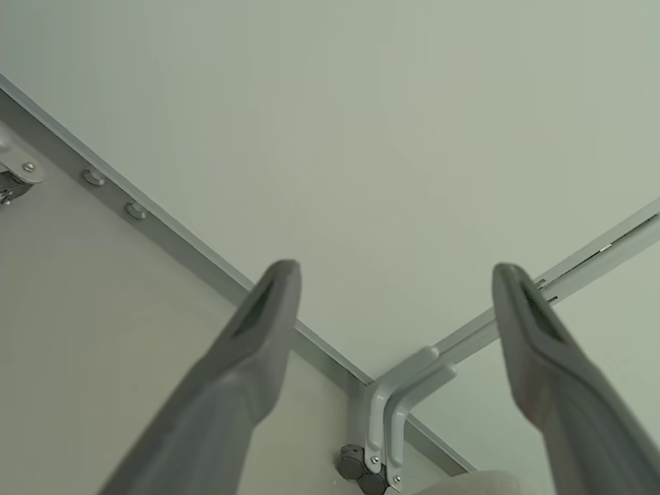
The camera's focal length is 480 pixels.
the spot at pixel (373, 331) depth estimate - 96 centimetres
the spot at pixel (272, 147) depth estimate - 79 centimetres
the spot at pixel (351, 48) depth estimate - 70 centimetres
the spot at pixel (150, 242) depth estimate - 90 centimetres
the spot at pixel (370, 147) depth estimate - 78 centimetres
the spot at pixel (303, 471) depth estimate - 83 centimetres
